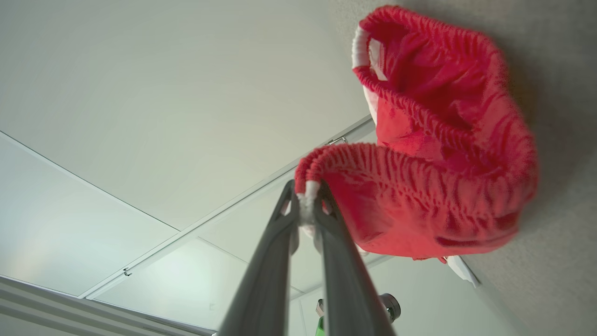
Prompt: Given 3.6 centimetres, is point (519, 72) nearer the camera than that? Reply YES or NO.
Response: NO.

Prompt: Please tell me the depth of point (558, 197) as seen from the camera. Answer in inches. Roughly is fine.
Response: 4

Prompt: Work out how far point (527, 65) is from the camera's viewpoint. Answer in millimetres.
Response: 81

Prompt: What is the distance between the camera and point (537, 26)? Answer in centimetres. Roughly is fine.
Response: 7

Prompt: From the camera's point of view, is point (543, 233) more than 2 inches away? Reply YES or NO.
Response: YES.

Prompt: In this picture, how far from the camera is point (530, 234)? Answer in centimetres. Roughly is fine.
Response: 16

